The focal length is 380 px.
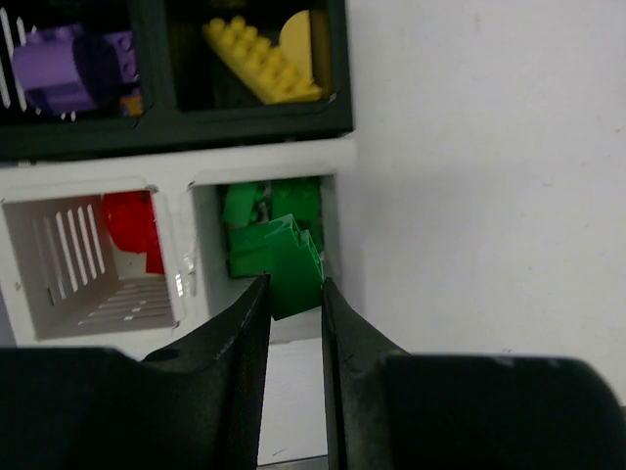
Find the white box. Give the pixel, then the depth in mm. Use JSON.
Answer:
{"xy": [265, 158], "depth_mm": 192}

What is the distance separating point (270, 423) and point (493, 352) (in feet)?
0.75

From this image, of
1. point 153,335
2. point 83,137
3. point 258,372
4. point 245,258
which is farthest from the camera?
point 245,258

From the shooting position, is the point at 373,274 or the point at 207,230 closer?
the point at 207,230

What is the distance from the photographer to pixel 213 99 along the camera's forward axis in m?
0.28

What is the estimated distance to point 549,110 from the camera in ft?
1.08

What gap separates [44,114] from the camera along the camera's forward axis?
221mm

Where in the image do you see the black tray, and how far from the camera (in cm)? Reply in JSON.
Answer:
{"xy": [245, 121], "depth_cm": 18.8}

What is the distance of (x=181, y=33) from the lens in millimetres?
203

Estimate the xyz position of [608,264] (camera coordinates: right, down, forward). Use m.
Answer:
(0.285, 0.026, 0.363)

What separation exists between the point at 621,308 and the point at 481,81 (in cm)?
26.4

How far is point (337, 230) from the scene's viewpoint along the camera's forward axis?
20.4cm

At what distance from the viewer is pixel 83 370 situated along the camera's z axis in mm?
35

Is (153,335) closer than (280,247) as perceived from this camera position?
No

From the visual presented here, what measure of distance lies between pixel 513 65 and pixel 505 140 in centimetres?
6.2

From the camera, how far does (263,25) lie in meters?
0.28

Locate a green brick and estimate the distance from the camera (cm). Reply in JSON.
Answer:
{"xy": [279, 258], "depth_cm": 13.6}

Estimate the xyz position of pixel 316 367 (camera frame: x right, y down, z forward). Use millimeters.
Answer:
(4, 122, 360)

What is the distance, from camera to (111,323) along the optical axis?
0.710ft

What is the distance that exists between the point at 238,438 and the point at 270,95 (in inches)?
7.36
